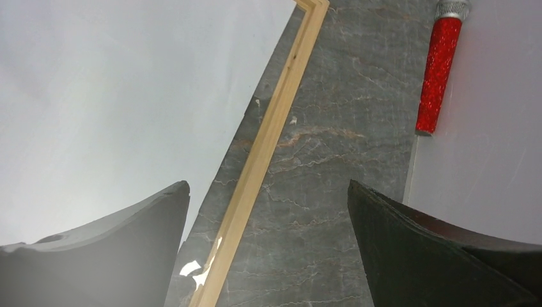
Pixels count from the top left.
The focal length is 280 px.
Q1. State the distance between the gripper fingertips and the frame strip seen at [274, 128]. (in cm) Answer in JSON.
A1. {"result_cm": 16}

